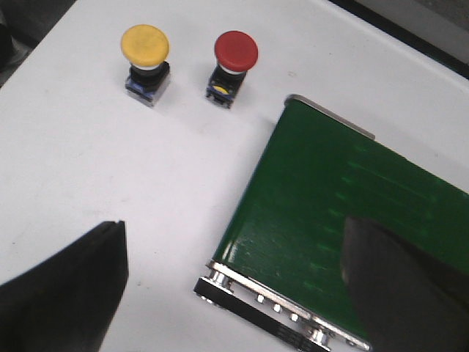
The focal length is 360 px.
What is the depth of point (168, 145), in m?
0.349
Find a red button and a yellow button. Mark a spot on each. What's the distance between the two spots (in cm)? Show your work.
Red button: at (237, 53), depth ≈ 30.5 cm
Yellow button: at (143, 43), depth ≈ 29.2 cm
Gap across the image ≈ 7.5 cm
Depth gap = 30.5 − 29.2 = 1.3 cm
Straight-line distance = √(gap across the image² + depth gap²) = √(7.5² + 1.3²) = 7.6 cm
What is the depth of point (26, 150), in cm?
32.3
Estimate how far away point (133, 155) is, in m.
0.340
